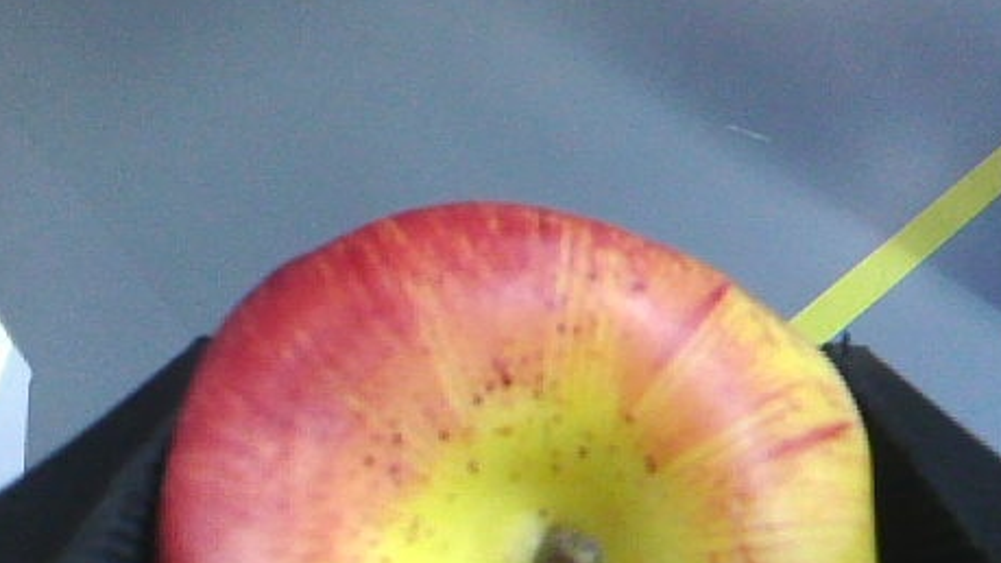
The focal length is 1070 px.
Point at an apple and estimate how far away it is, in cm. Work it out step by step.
Position in the image: (502, 457)
Edge pixels: (169, 454), (866, 454)
Size in the image = 866 - 169 = 697 px
True size ~ 6.0 cm
Depth = focal length * true size / size in the image = 1070 * 6.0 / 697 = 9.2 cm
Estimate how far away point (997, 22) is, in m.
1.824
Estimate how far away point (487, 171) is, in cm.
169.5
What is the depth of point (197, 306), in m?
1.544
